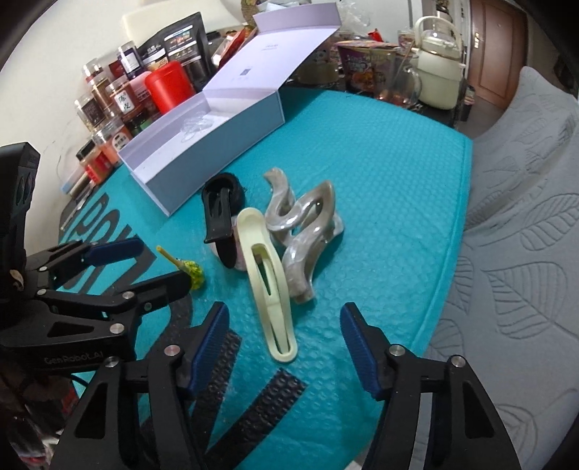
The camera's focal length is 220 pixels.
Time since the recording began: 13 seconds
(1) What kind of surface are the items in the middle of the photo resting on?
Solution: They are resting on a teal surface with black markings.
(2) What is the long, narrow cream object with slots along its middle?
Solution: A hair clip
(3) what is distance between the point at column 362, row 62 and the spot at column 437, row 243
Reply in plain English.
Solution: Around 379 millimetres, point to point.
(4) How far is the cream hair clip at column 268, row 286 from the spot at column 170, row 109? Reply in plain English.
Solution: roughly 520 millimetres
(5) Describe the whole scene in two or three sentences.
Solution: A black robotic gripper reaches over a teal surface with black markings, where a small group of hair clips lies between its jaws. An open pale box sits behind them, with jars and bottles at the upper left and a cream kettle-like container at the back. Grey quilted fabric covers the right side of the view.
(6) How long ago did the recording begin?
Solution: The recording began 13 seconds ago.
